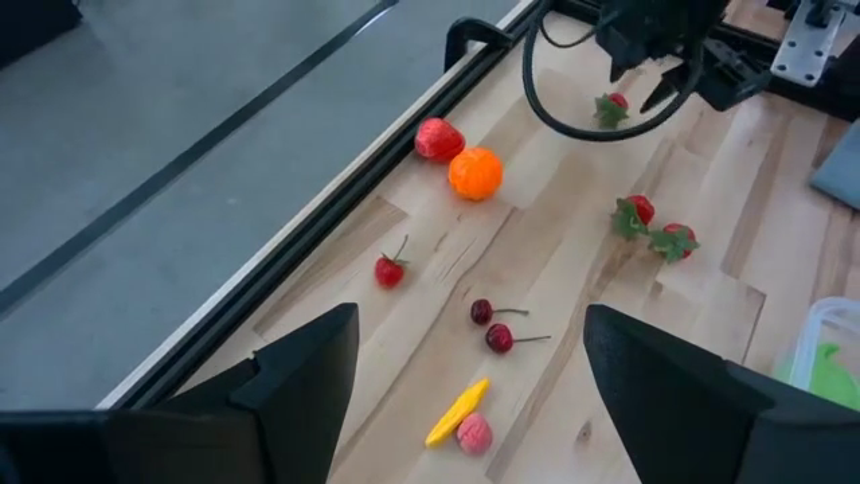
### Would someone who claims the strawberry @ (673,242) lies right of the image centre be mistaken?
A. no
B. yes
A

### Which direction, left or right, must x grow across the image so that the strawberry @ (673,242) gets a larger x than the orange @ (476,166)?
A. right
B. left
A

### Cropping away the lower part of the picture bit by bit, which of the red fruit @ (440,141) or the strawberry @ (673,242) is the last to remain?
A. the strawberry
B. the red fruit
B

